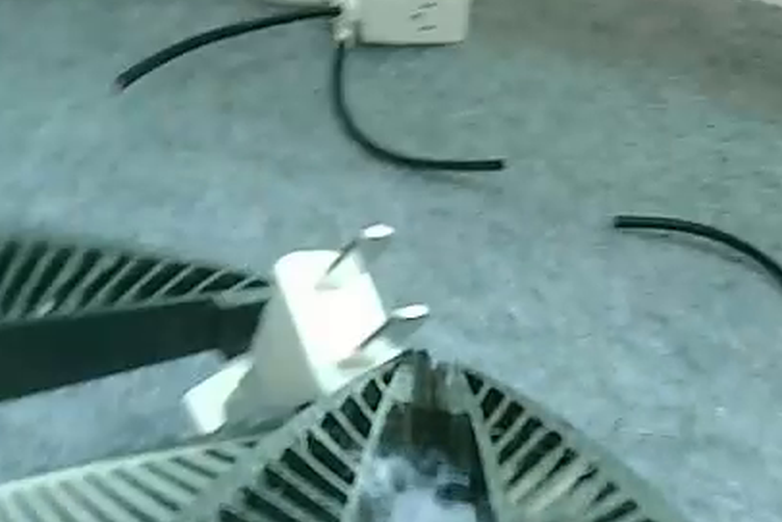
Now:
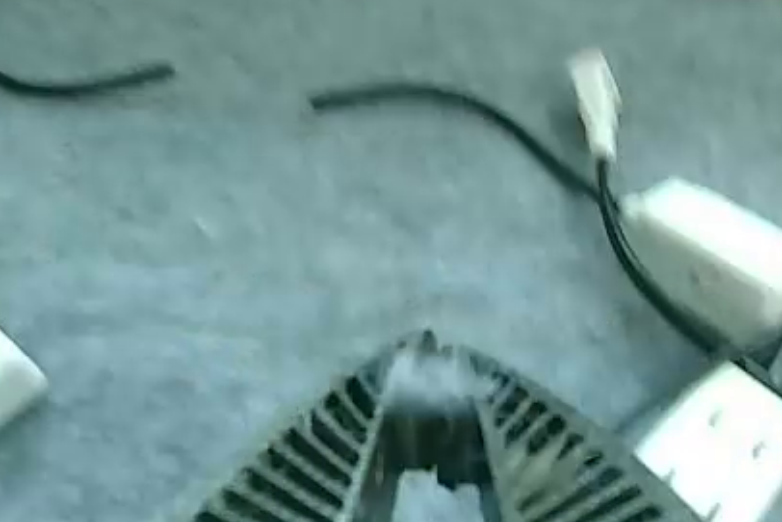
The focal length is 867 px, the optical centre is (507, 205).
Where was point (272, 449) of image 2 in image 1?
on the gripper
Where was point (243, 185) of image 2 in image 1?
[549, 286]
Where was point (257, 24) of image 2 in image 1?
[572, 136]
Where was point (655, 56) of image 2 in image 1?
out of view
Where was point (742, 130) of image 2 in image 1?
out of view
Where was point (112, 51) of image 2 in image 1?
[451, 135]
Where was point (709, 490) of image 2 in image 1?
out of view
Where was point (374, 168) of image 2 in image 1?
[663, 298]
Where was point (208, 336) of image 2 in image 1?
hidden
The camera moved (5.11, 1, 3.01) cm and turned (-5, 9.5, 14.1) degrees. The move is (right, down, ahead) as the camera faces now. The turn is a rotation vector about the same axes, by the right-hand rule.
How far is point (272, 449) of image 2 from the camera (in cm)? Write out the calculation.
Match in image 1: it moves with the camera, so can't triangulate
Estimated depth ≈ 9.9 cm
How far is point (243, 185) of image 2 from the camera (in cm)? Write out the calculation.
Match in image 1: (549, 286)
Lens distortion: small
Without the rotation = (549, 286) rotated by (5, -9.5, -14.1) degrees = (415, 216)
Shift in x = 415 − 243 = 172 px
Pixels from centre = 415 − 507 = -92 px
Depth = (focal length × move right − pixels from centre × move ahead) ÷ shift = (867 × 5.11 − (-92) × 3.01) ÷ 172 = (4430.37 − (-276.92)) ÷ 172 = 4707.29 ÷ 172 = 27.4 cm
